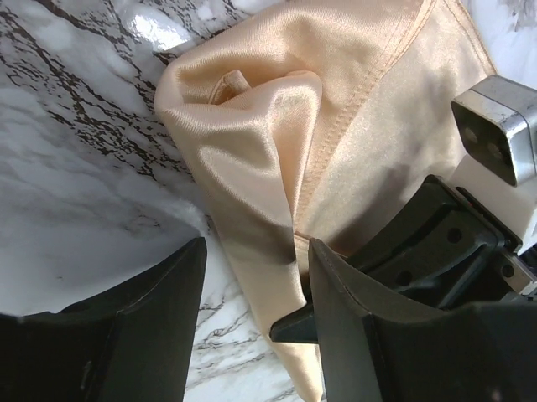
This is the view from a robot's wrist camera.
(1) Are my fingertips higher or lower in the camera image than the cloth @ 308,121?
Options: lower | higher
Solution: lower
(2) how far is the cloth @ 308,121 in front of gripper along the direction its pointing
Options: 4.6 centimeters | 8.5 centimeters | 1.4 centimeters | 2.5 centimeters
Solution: 2.5 centimeters
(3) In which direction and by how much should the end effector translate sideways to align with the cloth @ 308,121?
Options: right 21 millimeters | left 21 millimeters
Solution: right 21 millimeters
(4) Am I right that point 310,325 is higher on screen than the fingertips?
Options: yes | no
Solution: no
